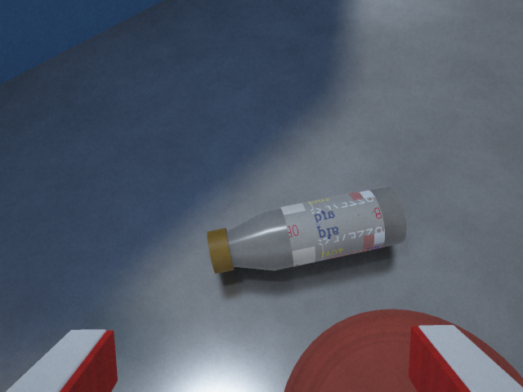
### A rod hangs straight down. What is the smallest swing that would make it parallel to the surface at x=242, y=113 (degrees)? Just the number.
90

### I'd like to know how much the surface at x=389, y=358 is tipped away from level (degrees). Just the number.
0

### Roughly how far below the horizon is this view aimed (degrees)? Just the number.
51

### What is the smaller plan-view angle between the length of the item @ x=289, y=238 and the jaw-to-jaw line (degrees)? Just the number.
11

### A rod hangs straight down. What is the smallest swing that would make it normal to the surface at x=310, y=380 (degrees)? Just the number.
32

